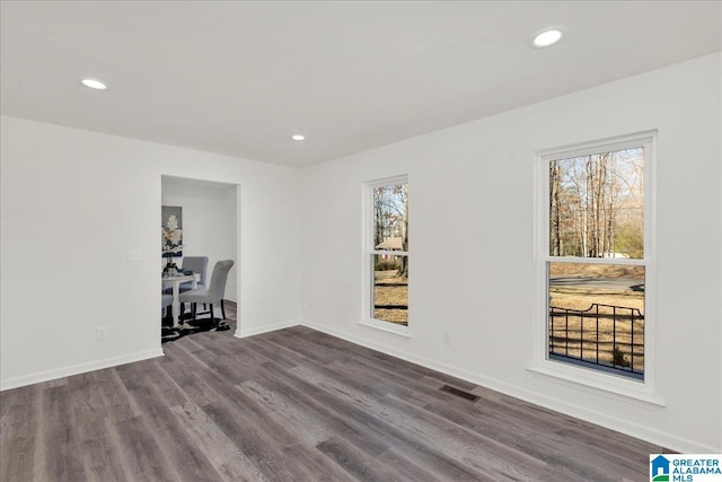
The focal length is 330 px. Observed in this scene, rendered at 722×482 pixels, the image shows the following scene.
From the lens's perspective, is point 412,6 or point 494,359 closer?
point 412,6

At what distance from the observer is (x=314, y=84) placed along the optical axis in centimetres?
233

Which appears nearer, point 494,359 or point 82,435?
point 82,435

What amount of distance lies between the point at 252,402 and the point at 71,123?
3.10 meters

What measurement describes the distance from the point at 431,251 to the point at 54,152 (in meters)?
3.82

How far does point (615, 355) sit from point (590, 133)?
167 cm

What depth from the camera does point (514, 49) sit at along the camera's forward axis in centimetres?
190

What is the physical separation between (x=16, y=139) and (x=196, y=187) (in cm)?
340

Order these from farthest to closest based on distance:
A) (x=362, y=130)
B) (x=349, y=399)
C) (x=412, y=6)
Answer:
(x=362, y=130) → (x=349, y=399) → (x=412, y=6)

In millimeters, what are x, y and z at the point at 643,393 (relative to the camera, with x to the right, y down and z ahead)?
(1905, 1027, 2207)

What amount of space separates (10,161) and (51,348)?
5.81ft

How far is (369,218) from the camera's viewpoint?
427 centimetres

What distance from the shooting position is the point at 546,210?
2713 millimetres

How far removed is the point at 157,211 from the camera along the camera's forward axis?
3.81 meters

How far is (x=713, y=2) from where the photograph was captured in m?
1.51

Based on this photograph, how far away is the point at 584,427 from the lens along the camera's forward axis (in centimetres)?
231

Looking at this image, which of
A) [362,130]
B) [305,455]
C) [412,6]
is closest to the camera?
[412,6]

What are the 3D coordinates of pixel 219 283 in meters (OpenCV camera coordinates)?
(-2.14, 0.65, 4.95)

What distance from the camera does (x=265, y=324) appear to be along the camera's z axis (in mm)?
4750

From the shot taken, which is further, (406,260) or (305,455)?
(406,260)

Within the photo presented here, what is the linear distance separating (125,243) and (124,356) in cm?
123

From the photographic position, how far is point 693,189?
2.00 meters

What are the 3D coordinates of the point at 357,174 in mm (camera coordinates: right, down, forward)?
(-51, -866, 4258)
